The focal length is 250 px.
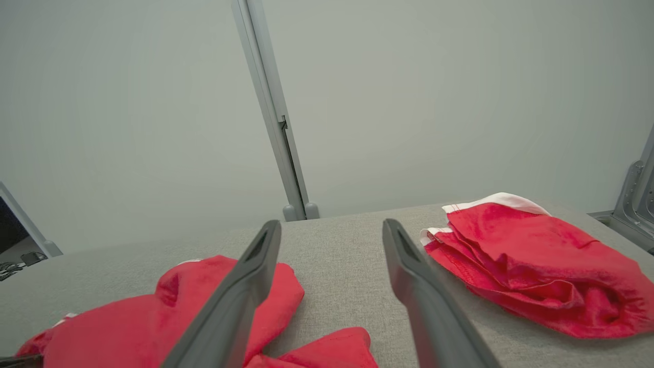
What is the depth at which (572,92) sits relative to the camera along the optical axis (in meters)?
0.581

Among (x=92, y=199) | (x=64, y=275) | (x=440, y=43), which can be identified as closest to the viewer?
(x=64, y=275)

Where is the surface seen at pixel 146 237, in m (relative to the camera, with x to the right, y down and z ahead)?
(-0.624, 0.117, 0.863)

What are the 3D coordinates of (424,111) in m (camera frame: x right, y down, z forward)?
(0.247, -0.233, 0.627)

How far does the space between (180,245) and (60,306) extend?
171mm

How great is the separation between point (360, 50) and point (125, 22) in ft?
1.876

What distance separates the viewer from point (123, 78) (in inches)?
25.19

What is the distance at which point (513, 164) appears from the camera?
26.45 inches

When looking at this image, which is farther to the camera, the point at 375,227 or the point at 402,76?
the point at 402,76

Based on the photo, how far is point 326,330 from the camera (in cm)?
22.7

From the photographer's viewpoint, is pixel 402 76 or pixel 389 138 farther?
pixel 389 138

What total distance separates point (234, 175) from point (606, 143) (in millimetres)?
1024

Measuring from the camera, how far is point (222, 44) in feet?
1.951

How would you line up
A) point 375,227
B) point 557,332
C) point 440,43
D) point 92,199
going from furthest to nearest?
point 92,199 > point 440,43 > point 375,227 > point 557,332

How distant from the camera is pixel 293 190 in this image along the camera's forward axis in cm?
75.8

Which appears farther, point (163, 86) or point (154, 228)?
point (154, 228)

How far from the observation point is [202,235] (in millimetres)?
457

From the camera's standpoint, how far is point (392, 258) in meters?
0.088

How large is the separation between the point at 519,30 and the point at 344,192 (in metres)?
0.558

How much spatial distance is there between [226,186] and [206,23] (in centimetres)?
41.5

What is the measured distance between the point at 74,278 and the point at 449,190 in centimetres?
84.9

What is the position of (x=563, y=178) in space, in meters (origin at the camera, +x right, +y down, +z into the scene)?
(0.665, -0.072, 0.679)

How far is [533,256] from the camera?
19.7 centimetres
